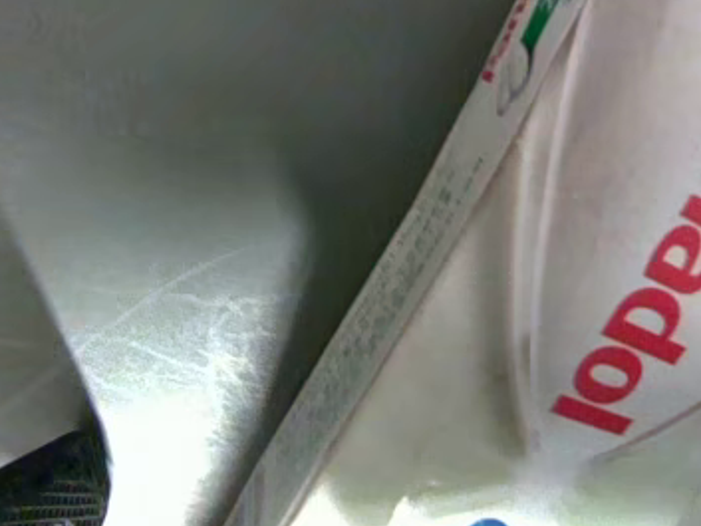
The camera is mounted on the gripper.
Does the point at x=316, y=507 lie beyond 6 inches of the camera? No
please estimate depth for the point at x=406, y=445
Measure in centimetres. The point at x=406, y=445 sits about 7.7 centimetres away.
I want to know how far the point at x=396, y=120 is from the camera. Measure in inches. Maybe 3.2 inches.
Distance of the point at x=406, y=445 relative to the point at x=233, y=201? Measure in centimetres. Looks like 3.8 centimetres.
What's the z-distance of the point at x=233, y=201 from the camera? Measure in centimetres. 8.5 centimetres, roughly.
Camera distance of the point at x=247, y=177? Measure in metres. 0.084 metres.
